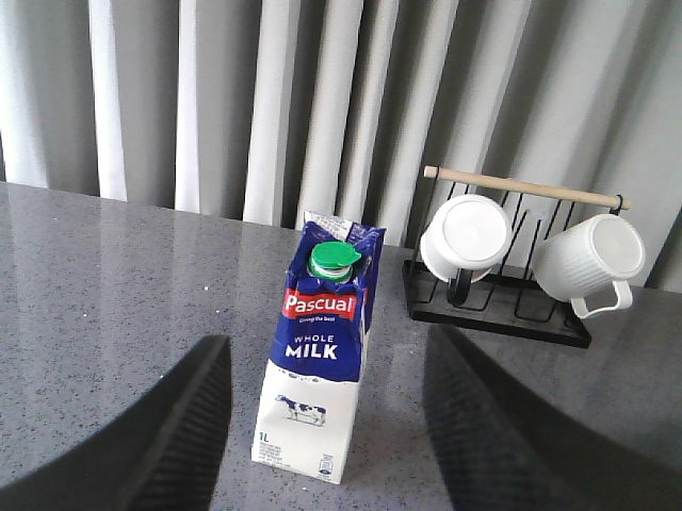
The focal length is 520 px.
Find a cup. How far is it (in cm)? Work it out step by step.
Location: (595, 254)
Edges: (572, 227), (613, 310)
Apparent span = sqrt((613 - 572)^2 + (310 - 227)^2) = 93 px
True span ≈ 10.1 cm
Distance = focal length * true span / apparent span = 520 * 10.1 / 93 = 56.5 cm
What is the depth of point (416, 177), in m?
0.776
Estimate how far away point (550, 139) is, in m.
0.734
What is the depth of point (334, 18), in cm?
66.7
